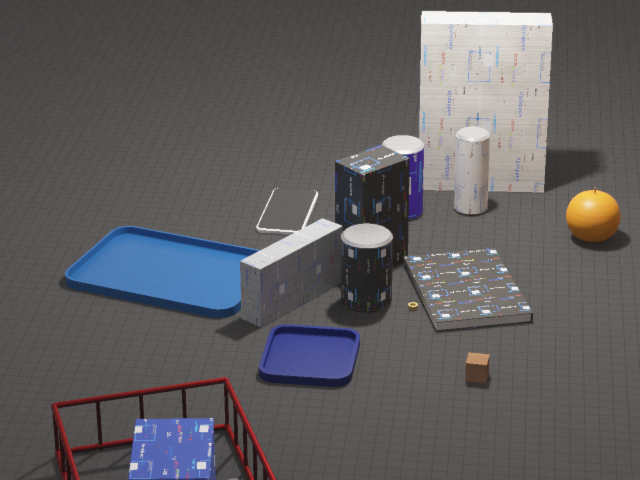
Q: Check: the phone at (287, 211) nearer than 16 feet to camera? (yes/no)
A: yes
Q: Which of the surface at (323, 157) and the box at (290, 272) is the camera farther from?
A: the surface at (323, 157)
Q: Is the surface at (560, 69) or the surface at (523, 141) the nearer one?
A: the surface at (523, 141)
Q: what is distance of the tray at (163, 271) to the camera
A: 9.5 feet
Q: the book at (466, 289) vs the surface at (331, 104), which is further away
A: the surface at (331, 104)
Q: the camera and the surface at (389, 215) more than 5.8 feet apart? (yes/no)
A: yes
